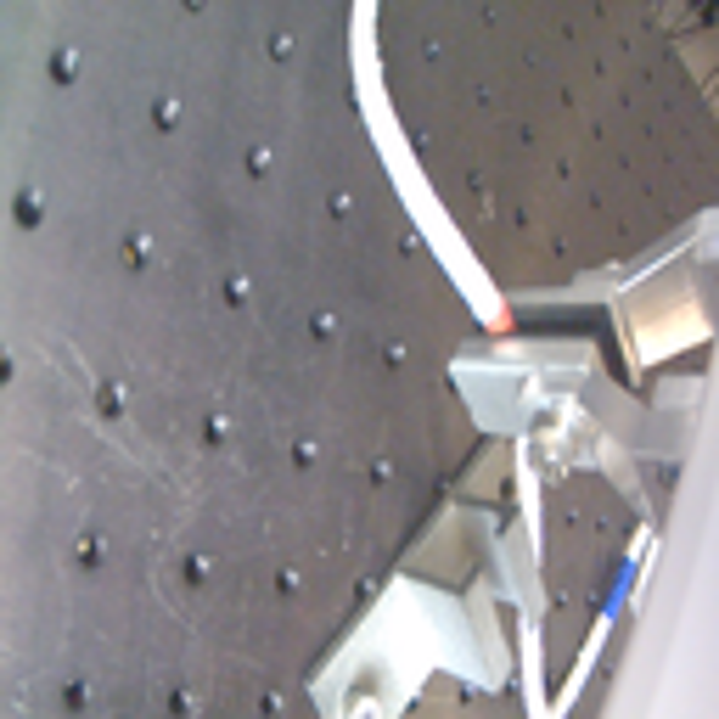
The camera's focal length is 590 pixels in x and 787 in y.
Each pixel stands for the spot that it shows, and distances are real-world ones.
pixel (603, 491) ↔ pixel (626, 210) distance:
9.7 centimeters
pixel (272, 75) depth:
14.2 centimeters
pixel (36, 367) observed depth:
10.8 centimeters
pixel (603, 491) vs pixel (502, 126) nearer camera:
Pixel (502, 126)
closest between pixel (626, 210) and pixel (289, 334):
Pixel (289, 334)
